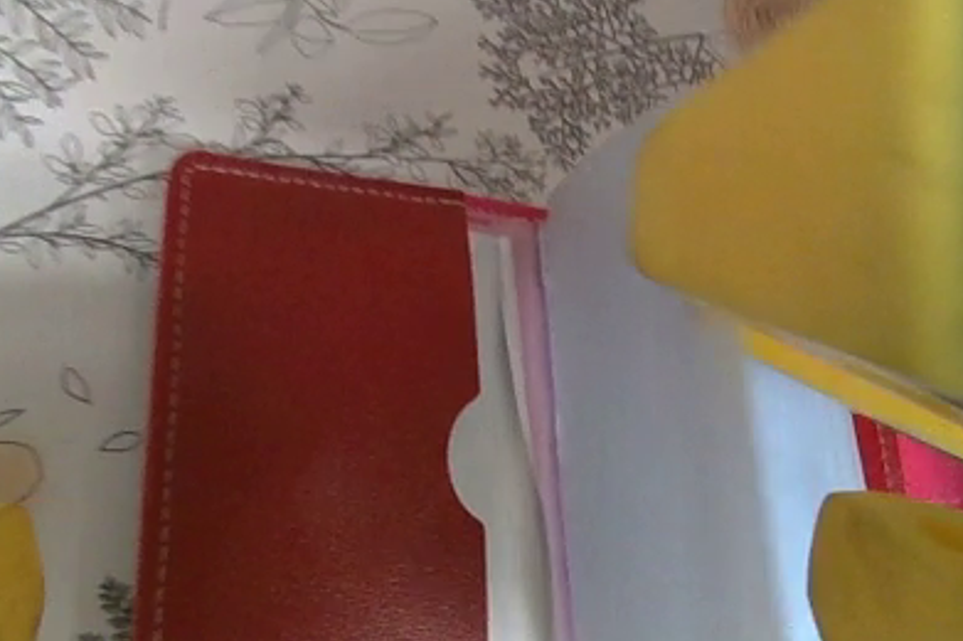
the card holder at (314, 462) separation from fingertips - 2.7 inches
